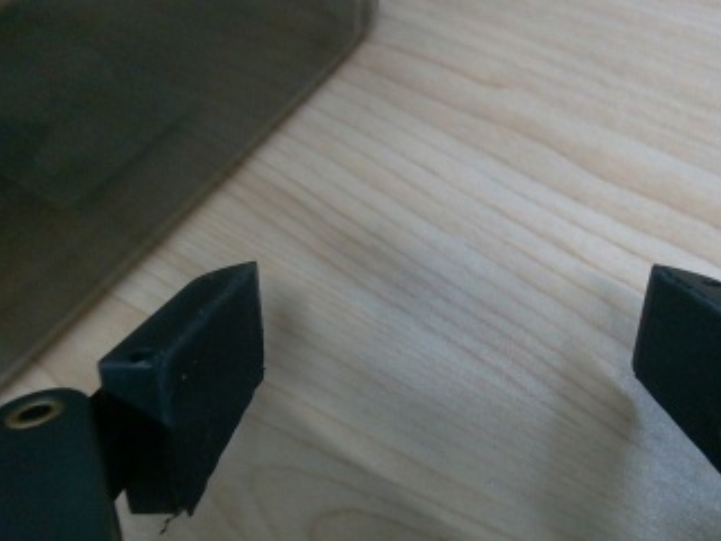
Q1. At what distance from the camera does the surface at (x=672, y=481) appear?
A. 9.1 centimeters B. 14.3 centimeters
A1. A

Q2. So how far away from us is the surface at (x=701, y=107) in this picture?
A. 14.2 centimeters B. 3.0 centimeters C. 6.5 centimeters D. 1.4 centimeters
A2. A

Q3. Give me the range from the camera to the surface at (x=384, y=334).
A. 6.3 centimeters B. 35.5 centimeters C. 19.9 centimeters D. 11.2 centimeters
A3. D

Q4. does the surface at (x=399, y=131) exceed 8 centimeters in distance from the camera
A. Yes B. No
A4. A

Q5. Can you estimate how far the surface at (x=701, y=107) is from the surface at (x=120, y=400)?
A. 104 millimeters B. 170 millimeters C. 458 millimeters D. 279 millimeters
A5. B

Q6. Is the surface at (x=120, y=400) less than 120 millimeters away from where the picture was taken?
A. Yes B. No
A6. A

